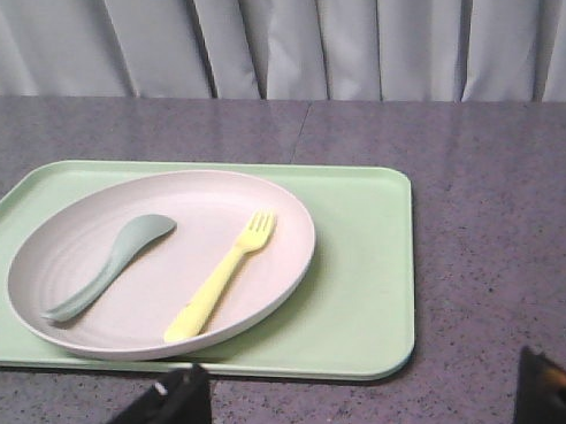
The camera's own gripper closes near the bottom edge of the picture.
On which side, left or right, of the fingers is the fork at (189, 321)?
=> left
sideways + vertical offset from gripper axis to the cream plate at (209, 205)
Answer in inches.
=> left 5.2 inches; down 2.8 inches
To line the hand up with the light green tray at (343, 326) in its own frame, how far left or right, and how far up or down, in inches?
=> left 0.3 inches; down 4.8 inches
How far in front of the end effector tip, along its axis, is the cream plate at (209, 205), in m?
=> 0.399 metres
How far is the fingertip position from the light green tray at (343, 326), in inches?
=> 11.2 inches
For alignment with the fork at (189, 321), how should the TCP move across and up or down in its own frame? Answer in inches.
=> left 4.5 inches; down 4.5 inches
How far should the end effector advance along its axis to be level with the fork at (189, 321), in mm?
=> 253 millimetres
